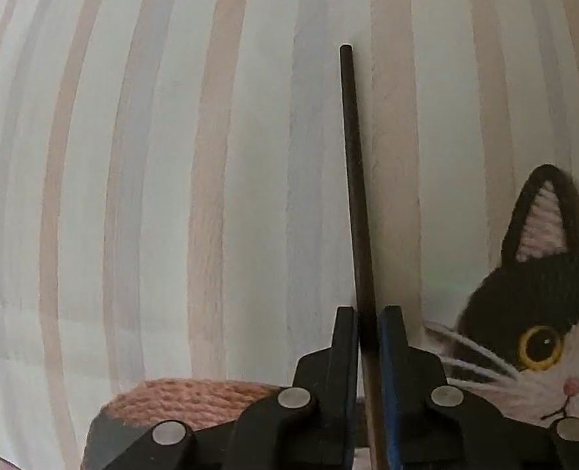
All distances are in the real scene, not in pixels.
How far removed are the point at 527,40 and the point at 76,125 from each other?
18.9cm

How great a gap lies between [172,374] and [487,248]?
122mm

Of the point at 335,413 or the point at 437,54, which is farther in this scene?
the point at 437,54

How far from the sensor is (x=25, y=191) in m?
0.158

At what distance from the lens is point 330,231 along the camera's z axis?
13.4 centimetres

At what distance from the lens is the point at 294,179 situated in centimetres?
13.7

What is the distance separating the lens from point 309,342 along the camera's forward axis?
5.29 inches

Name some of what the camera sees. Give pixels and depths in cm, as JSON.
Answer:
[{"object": "striped mat", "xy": [131, 95], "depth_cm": 14.9}]

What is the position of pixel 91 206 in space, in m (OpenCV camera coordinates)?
(-0.081, -0.010, 0.150)

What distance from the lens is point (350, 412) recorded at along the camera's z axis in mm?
80

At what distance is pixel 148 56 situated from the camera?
14.9 cm

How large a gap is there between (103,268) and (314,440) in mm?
111

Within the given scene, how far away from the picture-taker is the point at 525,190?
123mm

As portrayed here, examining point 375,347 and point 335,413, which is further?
point 375,347

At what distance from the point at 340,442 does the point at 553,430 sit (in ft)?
0.139

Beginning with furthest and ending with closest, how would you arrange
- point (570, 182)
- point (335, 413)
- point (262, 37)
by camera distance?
point (262, 37), point (570, 182), point (335, 413)

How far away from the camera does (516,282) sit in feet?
0.403

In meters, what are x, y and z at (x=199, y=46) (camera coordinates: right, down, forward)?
(-0.038, -0.073, 0.145)
